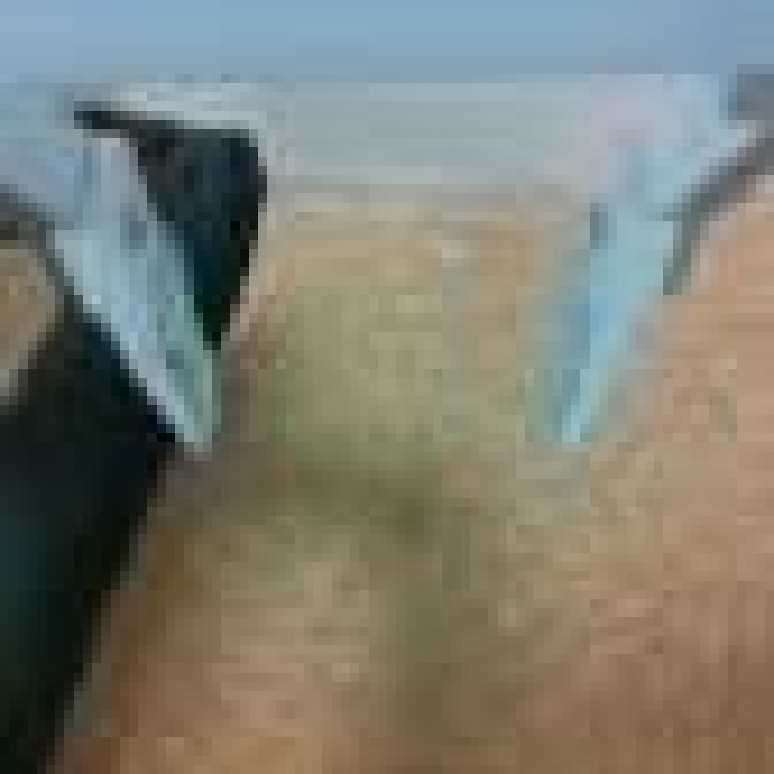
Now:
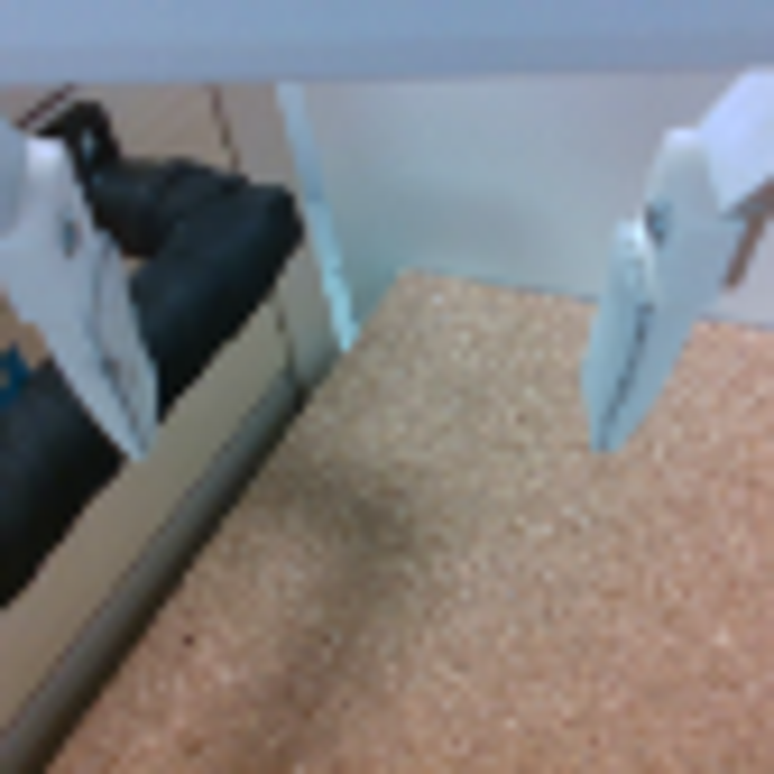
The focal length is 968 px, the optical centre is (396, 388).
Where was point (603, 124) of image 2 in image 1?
out of view
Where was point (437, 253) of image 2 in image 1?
out of view
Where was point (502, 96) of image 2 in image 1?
out of view
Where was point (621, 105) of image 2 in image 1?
out of view
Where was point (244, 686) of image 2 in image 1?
out of view
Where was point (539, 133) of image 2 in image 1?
out of view
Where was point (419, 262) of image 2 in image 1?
out of view
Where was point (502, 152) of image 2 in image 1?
out of view
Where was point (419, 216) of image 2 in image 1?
out of view
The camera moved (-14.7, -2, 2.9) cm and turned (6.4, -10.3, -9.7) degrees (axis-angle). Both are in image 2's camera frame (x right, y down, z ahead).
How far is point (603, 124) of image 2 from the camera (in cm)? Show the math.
In image 1: out of view, so can't triangulate
Estimated depth: about 41.6 cm
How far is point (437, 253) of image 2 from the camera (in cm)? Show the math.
In image 1: out of view, so can't triangulate
Estimated depth: about 49.4 cm
